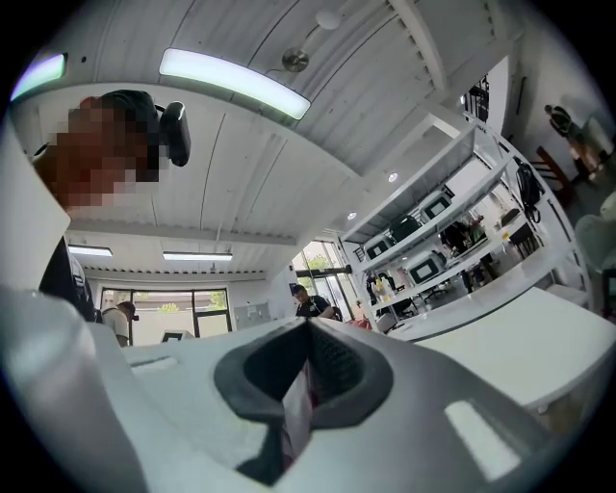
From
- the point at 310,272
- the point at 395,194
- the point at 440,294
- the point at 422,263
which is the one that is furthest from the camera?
the point at 310,272

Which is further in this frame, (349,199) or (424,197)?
(349,199)

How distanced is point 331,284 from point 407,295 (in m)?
5.716

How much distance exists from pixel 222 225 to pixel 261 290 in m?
2.612

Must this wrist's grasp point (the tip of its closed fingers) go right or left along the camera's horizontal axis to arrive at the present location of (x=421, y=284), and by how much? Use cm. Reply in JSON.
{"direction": "right", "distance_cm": 100.8}

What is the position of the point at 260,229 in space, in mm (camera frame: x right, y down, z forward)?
(-944, -314, 2751)

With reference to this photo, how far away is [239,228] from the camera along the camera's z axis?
2.506 m

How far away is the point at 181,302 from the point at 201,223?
253.8 cm

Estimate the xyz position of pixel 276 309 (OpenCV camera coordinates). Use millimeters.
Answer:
(-967, 1936, 4141)

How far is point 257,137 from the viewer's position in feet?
4.370

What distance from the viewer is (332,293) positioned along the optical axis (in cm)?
637.9

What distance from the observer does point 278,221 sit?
272.7 centimetres

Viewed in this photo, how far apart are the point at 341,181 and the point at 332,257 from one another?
18.351 ft

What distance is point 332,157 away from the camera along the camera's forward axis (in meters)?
1.645

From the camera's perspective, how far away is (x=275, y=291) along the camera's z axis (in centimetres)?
451.1

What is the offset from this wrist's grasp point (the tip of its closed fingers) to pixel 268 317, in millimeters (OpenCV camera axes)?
(-1072, 1851, 3457)

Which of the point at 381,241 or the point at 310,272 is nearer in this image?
the point at 381,241

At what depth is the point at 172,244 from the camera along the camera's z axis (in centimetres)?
218.0

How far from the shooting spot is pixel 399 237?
1359 millimetres

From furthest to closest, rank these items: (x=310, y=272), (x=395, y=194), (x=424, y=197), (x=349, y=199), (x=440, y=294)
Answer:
1. (x=310, y=272)
2. (x=440, y=294)
3. (x=349, y=199)
4. (x=424, y=197)
5. (x=395, y=194)

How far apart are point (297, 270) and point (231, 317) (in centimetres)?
309.0

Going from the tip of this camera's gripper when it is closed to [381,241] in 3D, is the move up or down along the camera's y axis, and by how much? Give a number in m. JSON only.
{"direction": "up", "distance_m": 0.103}

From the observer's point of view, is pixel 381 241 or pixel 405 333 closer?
pixel 405 333

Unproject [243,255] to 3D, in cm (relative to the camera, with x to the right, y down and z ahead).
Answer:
(-159.2, 24.1, 334.4)

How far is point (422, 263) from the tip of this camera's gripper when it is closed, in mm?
1435

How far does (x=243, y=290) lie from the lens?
3928 millimetres

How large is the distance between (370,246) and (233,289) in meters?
3.789
